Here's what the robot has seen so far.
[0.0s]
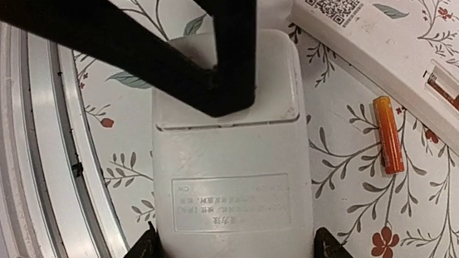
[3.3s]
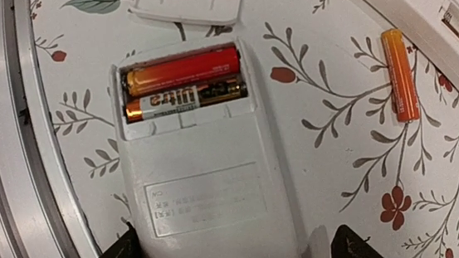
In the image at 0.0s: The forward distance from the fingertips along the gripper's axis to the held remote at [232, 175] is 0.3 inches.
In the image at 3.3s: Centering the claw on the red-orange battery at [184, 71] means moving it 0.7 inches to the left and 2.1 inches up.
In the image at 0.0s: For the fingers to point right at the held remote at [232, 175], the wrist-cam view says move up.
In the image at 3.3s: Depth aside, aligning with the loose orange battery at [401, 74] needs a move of 2.9 inches to the right and 2.0 inches up.
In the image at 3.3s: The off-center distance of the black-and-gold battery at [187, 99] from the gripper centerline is 0.7 inches to the left.
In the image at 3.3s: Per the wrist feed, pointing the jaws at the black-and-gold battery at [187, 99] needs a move up.
